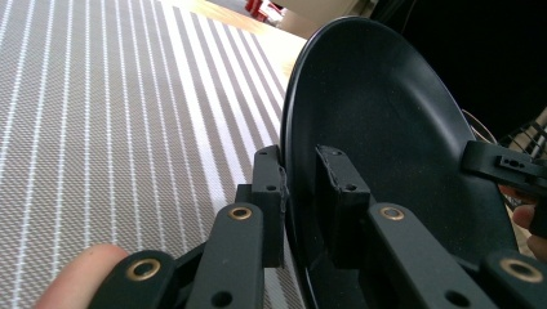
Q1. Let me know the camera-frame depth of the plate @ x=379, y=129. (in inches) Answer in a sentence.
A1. In camera coordinates, the plate @ x=379, y=129 has a depth of 7.8 inches.

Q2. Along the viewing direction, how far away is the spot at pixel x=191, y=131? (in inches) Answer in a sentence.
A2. The estimated depth of the spot at pixel x=191, y=131 from the camera is 9.2 inches.

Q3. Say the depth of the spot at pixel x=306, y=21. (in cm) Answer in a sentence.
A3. Relative to the camera, the spot at pixel x=306, y=21 sits at a depth of 215.8 centimetres.

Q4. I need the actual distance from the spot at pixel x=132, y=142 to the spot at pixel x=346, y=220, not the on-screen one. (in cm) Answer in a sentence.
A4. distance from the spot at pixel x=132, y=142 to the spot at pixel x=346, y=220 is roughly 17.2 centimetres

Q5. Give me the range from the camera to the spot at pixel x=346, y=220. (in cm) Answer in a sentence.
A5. Looking through the camera, the spot at pixel x=346, y=220 is about 7.7 centimetres away.

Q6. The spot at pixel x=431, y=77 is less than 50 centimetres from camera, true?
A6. Yes.

